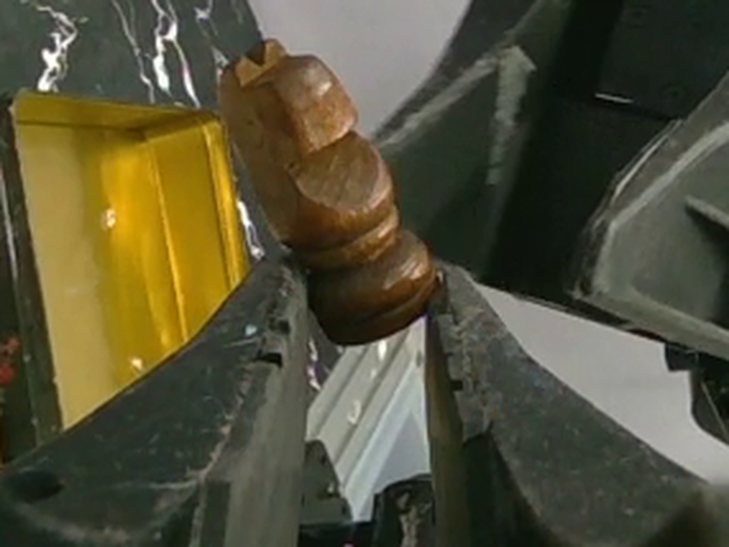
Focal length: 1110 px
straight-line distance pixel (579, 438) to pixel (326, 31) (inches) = 29
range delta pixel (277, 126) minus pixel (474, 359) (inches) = 1
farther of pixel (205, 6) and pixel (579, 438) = pixel (205, 6)
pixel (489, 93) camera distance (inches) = 9
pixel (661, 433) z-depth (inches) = 35
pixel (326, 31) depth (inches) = 31
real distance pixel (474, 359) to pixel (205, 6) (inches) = 26
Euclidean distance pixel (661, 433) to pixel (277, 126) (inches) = 32
